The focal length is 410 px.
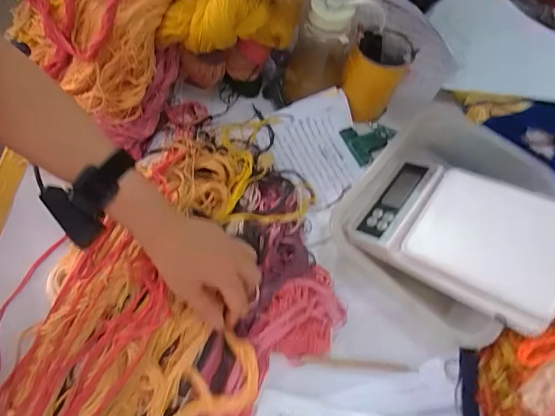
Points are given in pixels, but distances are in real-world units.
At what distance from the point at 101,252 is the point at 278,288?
0.20 m

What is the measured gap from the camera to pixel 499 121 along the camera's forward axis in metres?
0.66

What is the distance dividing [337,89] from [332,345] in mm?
345

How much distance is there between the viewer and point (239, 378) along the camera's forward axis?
437 mm

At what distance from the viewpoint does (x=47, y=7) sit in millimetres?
498

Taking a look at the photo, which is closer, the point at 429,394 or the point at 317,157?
the point at 429,394

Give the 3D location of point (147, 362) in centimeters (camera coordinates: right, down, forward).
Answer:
(-13.3, 15.4, 41.8)

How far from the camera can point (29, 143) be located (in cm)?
33.8

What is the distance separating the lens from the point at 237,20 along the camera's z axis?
1.605ft

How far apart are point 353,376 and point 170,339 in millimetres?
206

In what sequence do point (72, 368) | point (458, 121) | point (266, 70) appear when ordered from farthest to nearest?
point (266, 70)
point (458, 121)
point (72, 368)

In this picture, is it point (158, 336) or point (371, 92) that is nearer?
point (158, 336)

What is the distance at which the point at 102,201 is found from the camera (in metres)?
0.35

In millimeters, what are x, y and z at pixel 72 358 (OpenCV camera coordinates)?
(-208, 150, 407)

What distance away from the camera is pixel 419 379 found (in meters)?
0.50

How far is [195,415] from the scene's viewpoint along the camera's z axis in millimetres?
415

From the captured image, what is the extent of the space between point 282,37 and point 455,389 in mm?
470

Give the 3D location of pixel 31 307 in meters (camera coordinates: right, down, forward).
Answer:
(-0.313, 0.125, 0.498)

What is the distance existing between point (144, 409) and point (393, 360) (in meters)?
0.28

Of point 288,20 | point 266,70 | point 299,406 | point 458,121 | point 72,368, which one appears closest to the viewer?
point 72,368

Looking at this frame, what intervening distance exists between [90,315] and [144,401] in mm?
102

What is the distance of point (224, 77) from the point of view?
1.967 ft

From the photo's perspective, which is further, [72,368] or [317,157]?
[317,157]
